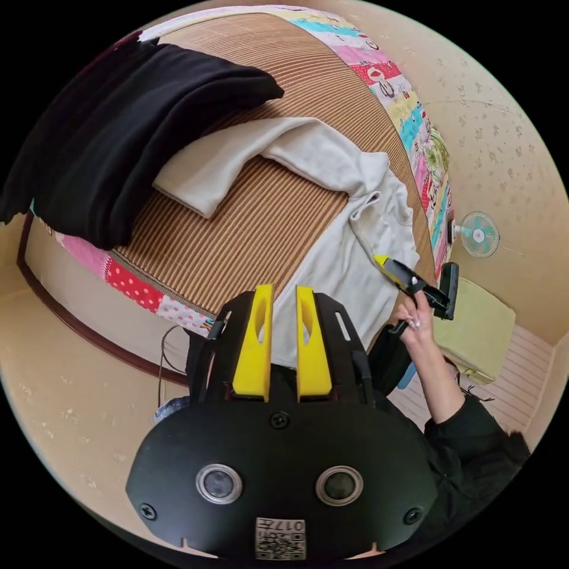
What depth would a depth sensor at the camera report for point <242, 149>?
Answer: 18.9 centimetres
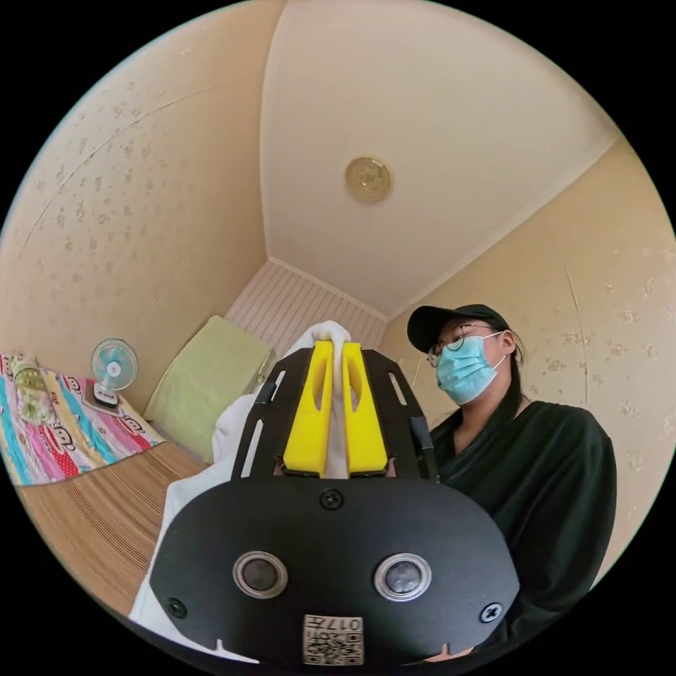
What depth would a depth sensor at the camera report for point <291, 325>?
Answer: 255.1 centimetres
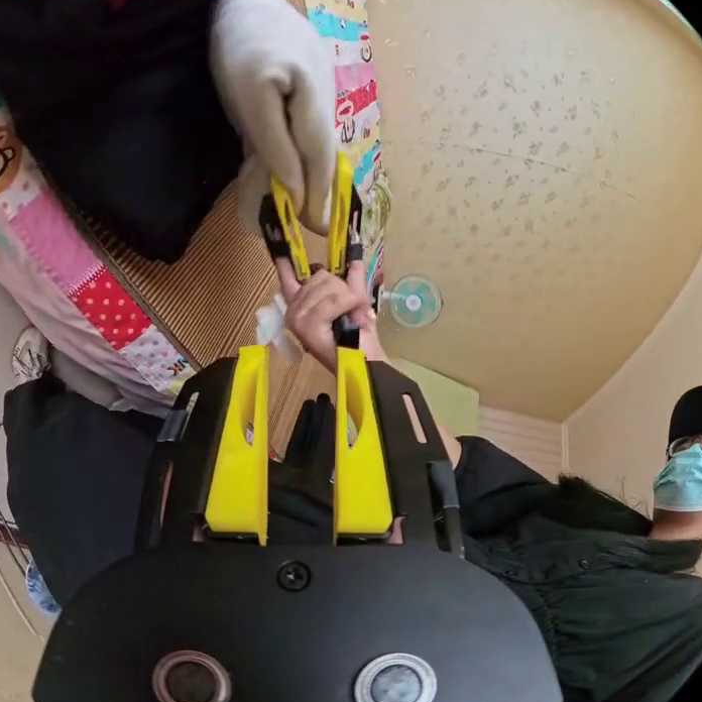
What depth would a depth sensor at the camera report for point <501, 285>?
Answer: 181.1 centimetres
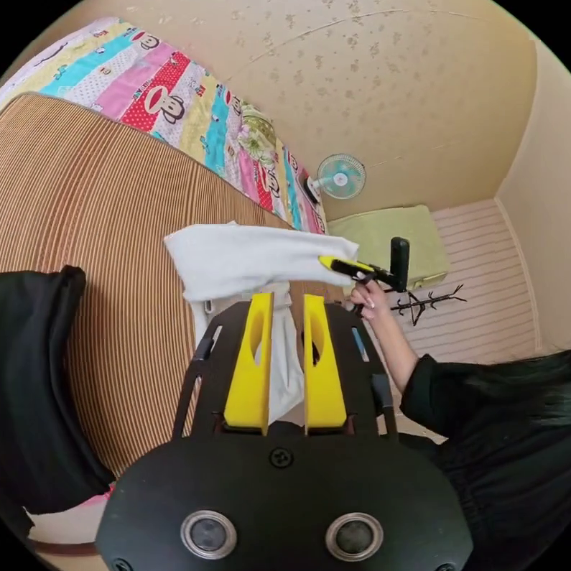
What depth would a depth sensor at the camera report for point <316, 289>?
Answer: 103.6 centimetres
